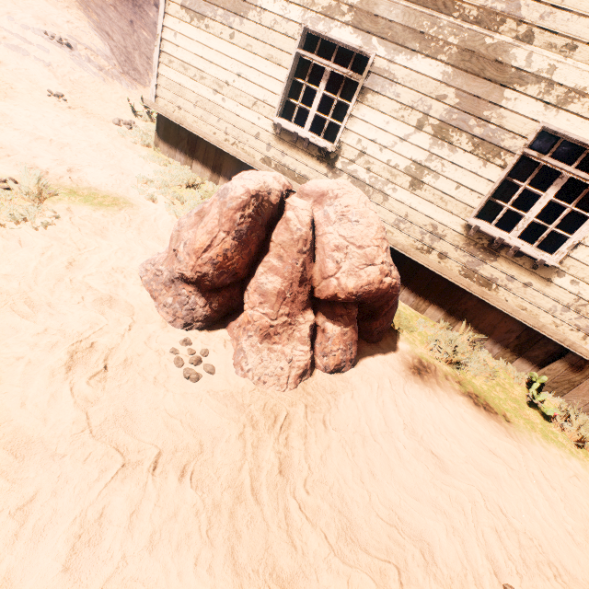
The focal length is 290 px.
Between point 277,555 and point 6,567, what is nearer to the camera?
point 6,567

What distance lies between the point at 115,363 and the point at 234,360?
3.56ft

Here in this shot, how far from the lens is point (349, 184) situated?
3.89 m

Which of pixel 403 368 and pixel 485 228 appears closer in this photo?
pixel 403 368

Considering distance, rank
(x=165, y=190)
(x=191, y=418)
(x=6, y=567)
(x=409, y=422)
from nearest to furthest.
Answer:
(x=6, y=567) < (x=191, y=418) < (x=409, y=422) < (x=165, y=190)

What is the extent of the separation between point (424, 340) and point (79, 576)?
4.75 metres

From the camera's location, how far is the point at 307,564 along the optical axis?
6.64 ft

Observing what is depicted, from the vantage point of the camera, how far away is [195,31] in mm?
5875

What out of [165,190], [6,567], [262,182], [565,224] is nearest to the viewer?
[6,567]

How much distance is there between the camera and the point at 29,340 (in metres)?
2.50

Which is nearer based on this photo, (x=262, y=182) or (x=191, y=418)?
(x=191, y=418)

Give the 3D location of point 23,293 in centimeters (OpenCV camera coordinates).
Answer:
(-263, -1, 286)

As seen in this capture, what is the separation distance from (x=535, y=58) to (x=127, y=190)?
6.45m

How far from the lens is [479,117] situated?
430 cm

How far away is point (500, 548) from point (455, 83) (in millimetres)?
5632

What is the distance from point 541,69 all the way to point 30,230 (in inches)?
267

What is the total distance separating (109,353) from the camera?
2.68 metres

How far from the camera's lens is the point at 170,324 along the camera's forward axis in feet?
10.6

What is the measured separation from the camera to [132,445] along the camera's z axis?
2.19 meters

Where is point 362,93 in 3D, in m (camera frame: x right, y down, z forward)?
(1.13, -3.35, 4.90)

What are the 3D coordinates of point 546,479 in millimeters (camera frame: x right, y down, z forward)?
(3028, 2220, 3543)

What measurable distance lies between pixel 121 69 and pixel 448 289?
47.2 ft

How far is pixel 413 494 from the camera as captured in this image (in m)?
2.74
